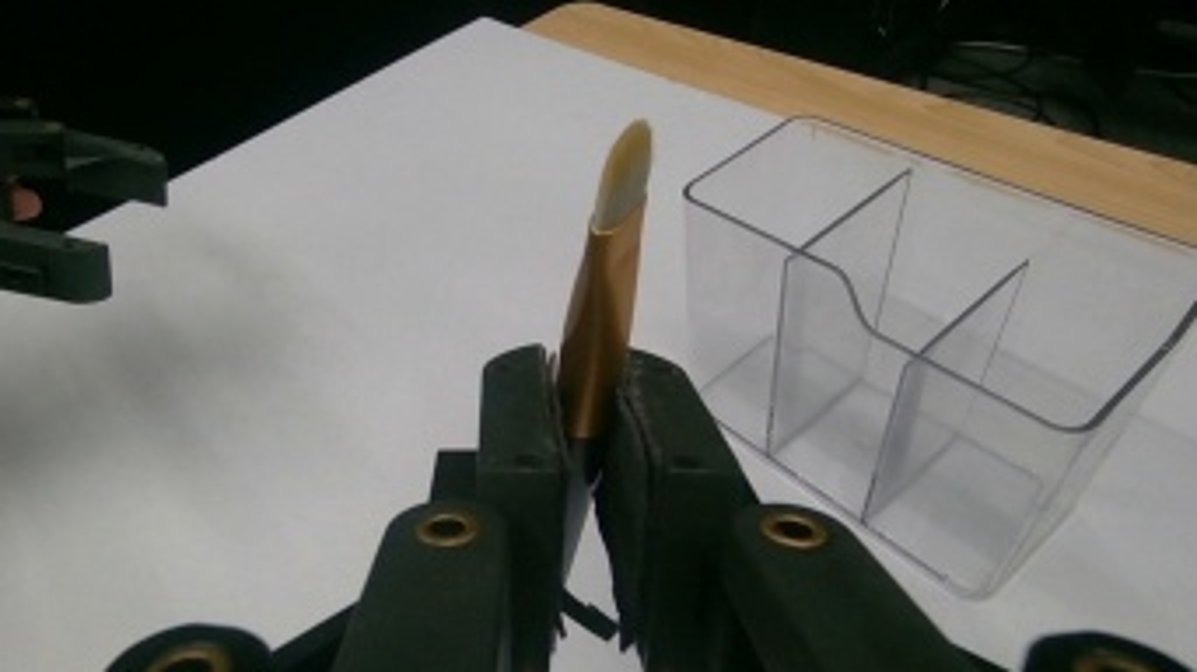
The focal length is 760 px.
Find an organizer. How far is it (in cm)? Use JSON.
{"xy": [880, 250], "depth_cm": 25.0}
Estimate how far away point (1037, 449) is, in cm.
18.2
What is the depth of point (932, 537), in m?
0.233
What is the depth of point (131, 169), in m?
0.314
